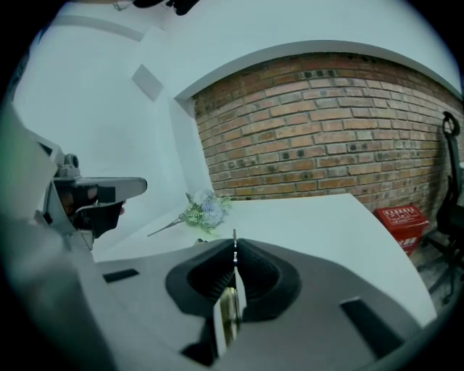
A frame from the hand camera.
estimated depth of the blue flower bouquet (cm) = 28.5
